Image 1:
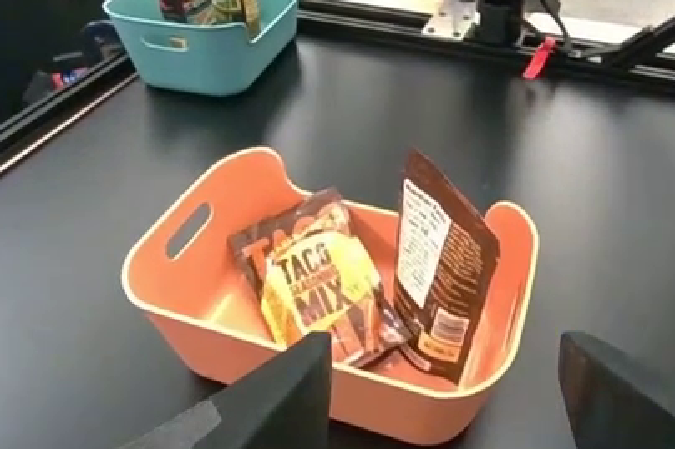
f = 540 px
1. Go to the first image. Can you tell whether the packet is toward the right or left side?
Right
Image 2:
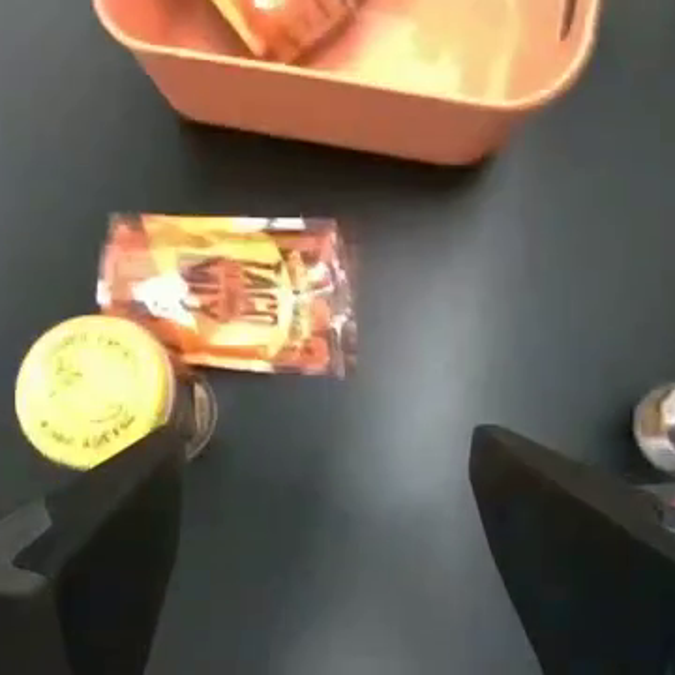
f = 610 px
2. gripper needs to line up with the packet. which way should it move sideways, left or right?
Left
